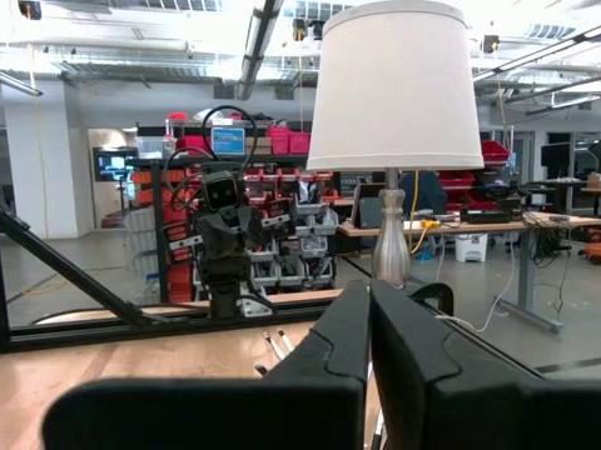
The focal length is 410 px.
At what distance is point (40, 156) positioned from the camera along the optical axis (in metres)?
5.148

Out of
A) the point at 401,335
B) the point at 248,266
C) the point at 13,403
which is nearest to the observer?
the point at 401,335

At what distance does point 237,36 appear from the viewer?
435.2cm

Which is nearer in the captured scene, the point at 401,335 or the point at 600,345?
the point at 401,335

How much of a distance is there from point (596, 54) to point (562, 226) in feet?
12.632

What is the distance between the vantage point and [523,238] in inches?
107.68

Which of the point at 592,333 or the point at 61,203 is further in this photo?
the point at 61,203

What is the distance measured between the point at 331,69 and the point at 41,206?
570.7 centimetres

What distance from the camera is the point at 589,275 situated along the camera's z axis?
12.460ft

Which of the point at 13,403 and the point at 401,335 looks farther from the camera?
the point at 13,403

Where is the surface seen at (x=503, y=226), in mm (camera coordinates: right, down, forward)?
(1283, 12, 2481)

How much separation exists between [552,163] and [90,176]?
19.767ft

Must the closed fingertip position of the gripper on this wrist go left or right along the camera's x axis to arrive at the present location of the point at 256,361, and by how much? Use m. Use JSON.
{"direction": "left", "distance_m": 0.082}

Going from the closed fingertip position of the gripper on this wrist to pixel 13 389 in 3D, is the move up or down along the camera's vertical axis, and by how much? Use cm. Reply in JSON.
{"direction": "down", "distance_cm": 19.5}

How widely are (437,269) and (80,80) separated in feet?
15.854

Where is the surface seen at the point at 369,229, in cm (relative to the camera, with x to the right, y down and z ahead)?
(41.2, 2.6, 238.1)

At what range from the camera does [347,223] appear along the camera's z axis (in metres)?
2.506

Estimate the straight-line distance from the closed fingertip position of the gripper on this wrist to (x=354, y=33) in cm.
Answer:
47.3

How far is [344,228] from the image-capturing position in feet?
7.891

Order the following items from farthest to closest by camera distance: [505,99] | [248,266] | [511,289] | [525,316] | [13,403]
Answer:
[505,99] → [511,289] → [525,316] → [248,266] → [13,403]

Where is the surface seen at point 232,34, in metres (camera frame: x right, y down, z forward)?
(-0.711, -2.003, 4.311)

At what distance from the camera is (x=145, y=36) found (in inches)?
170.84

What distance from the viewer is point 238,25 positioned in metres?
4.166

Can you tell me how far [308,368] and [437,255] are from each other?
4.792 meters

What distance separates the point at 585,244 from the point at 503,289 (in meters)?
1.994

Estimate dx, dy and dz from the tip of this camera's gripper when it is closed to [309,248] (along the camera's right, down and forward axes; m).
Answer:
(0.039, 0.112, 2.197)

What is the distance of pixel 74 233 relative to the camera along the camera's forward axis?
5.291 m
